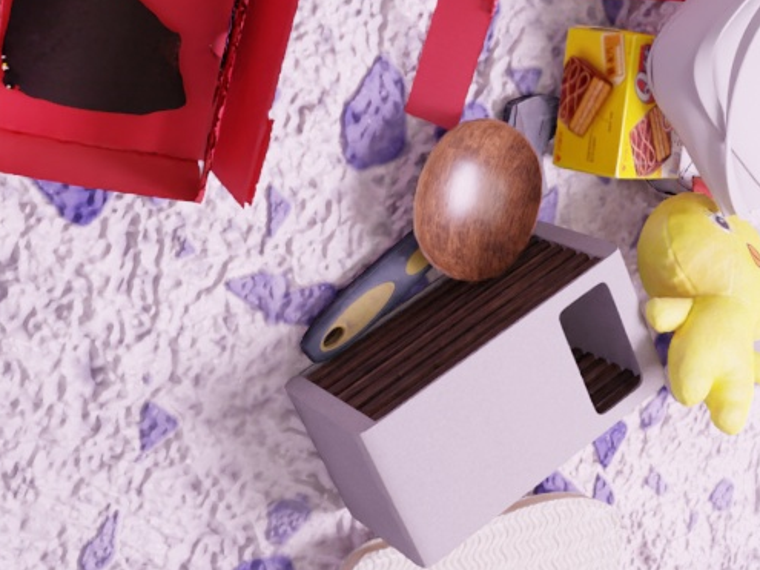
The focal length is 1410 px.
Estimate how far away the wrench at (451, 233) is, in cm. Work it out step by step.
Edge pixels: (516, 96), (329, 358)
Actual size across the view ≈ 23.0 cm
Size in pixels = sqrt((516 - 329)^2 + (358 - 96)^2) = 322 px
Distance = focal length * actual size / size in pixels = 1410 * 23.0 / 322 = 100.7 cm
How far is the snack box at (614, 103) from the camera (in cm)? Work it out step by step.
Edge pixels: (614, 29), (614, 178)
Actual size across the view ≈ 11.0 cm
Size in pixels = 178 - 29 = 149 px
Distance = focal length * actual size / size in pixels = 1410 * 11.0 / 149 = 104.1 cm
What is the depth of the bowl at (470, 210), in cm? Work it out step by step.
Edge pixels: (477, 119), (477, 281)
Actual size across the view ≈ 11.4 cm
Size in pixels = 281 - 119 = 162 px
Distance = focal length * actual size / size in pixels = 1410 * 11.4 / 162 = 99.2 cm
